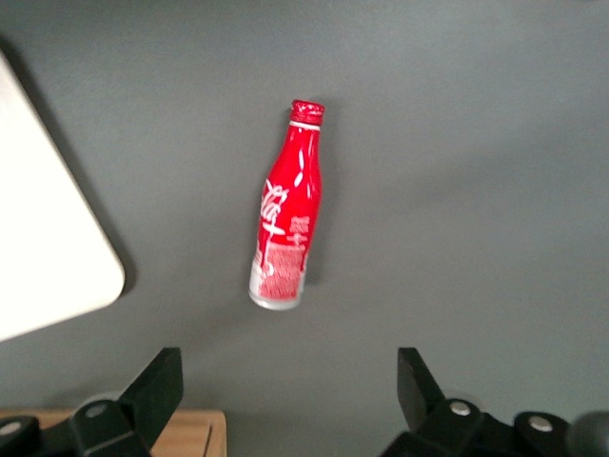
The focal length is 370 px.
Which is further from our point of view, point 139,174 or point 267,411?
point 267,411

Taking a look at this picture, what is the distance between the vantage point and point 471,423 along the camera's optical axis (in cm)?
8.8

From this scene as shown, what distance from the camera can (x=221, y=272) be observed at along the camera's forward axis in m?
0.372

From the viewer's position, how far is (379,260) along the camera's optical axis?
15.01 inches

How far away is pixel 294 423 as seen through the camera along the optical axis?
44.0cm

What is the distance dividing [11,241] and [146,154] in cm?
15.5

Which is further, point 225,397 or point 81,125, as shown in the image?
point 225,397

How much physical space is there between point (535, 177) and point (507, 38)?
135 millimetres

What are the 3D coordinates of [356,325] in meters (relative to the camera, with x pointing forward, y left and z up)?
(0.403, -0.052, -0.106)

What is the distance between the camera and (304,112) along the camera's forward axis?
0.977 feet

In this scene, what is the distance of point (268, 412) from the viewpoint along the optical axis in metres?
0.432

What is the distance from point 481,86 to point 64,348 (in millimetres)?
494

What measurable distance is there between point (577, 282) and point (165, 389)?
17.78 inches

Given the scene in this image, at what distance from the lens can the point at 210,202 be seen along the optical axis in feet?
1.146

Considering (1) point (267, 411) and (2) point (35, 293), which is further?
(1) point (267, 411)

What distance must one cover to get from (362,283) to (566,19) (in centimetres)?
30.5

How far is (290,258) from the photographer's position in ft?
1.069

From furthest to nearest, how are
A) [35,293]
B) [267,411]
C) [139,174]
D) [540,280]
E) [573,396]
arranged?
[573,396] → [267,411] → [540,280] → [35,293] → [139,174]

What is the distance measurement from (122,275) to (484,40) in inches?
15.89

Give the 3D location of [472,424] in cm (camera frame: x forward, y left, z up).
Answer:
(8.8, -4.0, -4.7)

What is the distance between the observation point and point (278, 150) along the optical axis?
34.0cm

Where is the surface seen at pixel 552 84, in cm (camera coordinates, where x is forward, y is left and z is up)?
(33.9, -22.8, 13.5)

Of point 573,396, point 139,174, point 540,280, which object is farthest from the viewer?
point 573,396
